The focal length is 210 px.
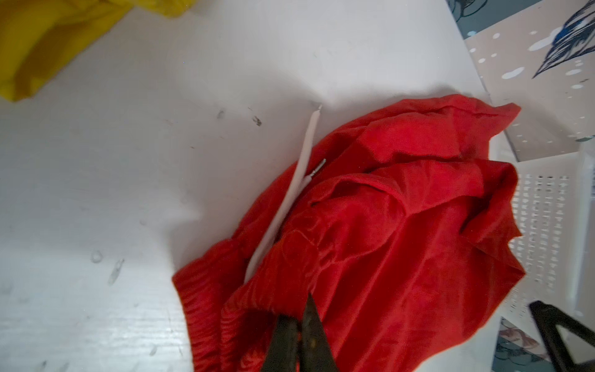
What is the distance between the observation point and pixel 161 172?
0.114 metres

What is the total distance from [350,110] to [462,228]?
0.767 ft

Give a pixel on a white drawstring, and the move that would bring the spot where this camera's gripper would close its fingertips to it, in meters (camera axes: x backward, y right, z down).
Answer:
(290, 199), offset (-0.038, -0.003, -0.040)

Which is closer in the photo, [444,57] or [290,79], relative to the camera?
[290,79]

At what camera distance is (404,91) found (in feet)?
0.760

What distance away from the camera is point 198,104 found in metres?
0.122

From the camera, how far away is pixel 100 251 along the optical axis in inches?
4.06

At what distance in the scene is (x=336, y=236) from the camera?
0.426 feet

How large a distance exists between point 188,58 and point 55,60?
5.3 cm

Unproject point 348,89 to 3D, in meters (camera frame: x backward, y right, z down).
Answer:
(-0.185, 0.046, -0.076)

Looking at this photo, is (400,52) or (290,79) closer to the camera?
(290,79)

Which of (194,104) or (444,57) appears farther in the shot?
(444,57)

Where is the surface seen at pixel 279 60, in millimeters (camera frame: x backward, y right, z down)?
(-147, -11, -80)

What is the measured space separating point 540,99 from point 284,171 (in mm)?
554

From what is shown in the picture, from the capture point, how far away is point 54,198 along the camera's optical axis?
93mm

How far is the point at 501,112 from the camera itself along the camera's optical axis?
307 millimetres

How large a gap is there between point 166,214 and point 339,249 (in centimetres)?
10.4

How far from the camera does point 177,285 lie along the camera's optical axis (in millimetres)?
118
